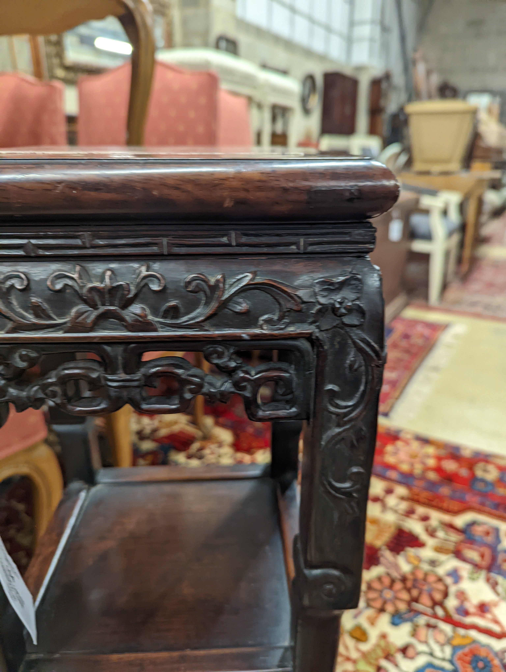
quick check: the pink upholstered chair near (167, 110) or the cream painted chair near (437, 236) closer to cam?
pink upholstered chair
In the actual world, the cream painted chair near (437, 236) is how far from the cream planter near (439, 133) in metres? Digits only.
1.26
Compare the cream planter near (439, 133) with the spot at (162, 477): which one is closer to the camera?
spot at (162, 477)
